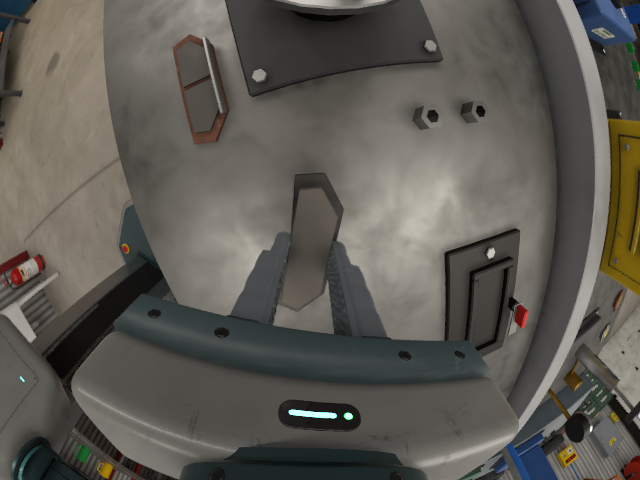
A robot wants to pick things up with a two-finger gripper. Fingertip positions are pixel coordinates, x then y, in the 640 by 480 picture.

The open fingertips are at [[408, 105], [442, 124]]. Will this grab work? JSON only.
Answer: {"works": true}

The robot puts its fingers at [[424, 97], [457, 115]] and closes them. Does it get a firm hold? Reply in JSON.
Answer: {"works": false, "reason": "slips"}

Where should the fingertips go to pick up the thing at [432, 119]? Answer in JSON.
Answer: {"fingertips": [[417, 97], [432, 139]]}

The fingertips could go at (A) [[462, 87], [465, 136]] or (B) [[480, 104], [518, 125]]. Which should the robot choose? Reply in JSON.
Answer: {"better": "A", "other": "finger_hits_object"}

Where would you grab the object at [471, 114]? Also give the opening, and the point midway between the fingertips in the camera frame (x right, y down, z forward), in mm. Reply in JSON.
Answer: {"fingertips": [[465, 93], [476, 132]], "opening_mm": 44, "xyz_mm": [162, -136, 204]}

